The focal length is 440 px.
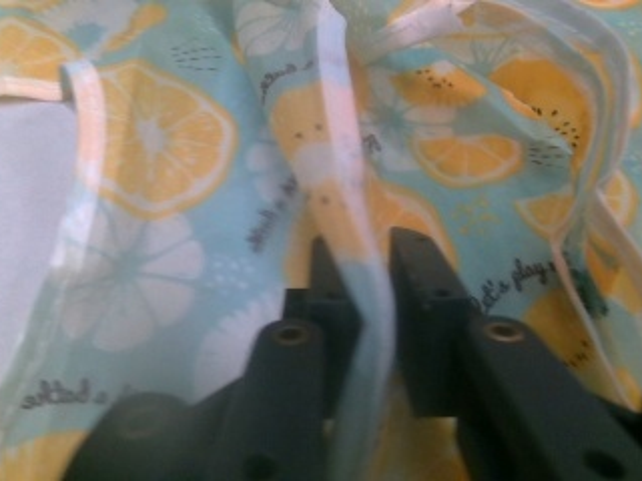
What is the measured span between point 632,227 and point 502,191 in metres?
0.028

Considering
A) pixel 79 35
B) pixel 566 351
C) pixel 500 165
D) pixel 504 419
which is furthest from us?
pixel 79 35

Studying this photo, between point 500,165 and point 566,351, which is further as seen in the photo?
point 500,165

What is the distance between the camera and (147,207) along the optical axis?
0.105m

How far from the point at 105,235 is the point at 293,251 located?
0.140 ft

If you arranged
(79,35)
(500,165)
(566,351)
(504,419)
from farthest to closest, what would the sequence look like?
(79,35), (500,165), (566,351), (504,419)

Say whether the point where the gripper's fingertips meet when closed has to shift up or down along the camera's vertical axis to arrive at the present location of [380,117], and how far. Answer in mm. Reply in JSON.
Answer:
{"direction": "up", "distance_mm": 41}

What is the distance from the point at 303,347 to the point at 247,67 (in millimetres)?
105

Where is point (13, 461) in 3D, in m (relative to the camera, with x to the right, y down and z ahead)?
(-0.056, 0.040, 0.080)

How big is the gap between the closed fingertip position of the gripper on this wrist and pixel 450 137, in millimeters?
40

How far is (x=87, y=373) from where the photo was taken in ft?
0.283

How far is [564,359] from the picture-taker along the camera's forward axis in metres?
0.083

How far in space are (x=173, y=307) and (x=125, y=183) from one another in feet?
0.117

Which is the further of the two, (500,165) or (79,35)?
(79,35)

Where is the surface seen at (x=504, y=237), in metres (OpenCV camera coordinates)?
(0.040, -0.001, 0.095)

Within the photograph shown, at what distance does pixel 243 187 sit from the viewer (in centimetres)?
11.0

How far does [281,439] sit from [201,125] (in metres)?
0.099

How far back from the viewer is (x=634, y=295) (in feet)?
0.276

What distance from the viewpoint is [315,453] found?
4.8 centimetres

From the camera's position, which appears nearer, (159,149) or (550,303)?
(550,303)

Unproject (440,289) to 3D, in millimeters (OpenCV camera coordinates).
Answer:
(20, 8, 74)

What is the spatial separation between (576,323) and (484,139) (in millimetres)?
50

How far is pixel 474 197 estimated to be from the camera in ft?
0.329

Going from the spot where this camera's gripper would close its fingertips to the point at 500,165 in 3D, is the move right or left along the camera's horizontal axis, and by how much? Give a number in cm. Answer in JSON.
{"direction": "right", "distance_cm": 3.2}

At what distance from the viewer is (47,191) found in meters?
0.116

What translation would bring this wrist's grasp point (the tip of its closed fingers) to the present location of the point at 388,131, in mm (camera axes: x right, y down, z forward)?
(7, -36, 5)

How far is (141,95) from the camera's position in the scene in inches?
5.10
